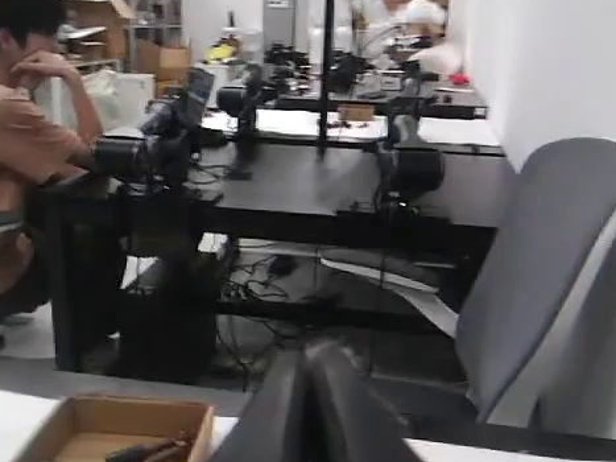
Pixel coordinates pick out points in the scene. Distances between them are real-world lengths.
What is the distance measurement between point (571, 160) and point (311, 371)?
102.2 centimetres

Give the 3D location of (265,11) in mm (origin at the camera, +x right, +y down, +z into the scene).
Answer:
(-462, -2403, 7044)

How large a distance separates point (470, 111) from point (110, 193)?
182.2 cm

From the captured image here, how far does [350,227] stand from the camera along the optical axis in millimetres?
1425

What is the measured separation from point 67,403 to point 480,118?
252.1cm

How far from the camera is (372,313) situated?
241.1 cm

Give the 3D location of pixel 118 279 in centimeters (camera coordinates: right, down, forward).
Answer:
(-57.3, 14.5, 195.6)

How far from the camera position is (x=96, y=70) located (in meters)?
5.271

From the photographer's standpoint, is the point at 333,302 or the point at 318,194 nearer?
the point at 318,194

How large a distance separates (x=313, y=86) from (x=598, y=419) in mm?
2400

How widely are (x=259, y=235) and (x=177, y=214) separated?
0.198 metres

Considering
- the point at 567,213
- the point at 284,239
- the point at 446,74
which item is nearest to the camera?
the point at 567,213

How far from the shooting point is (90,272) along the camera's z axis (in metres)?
1.756

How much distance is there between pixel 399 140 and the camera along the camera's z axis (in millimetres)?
1299

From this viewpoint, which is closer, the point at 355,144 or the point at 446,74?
the point at 355,144

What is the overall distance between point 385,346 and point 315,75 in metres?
1.420

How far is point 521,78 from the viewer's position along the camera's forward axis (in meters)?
1.975

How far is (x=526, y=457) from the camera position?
65.8 centimetres

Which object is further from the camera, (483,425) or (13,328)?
(13,328)

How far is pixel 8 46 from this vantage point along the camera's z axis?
1.576 meters

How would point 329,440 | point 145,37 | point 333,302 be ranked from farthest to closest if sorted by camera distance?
point 145,37 → point 333,302 → point 329,440

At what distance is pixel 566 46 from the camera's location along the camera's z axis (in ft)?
4.635

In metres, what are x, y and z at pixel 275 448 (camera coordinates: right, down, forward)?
(-0.004, 0.028, 0.084)
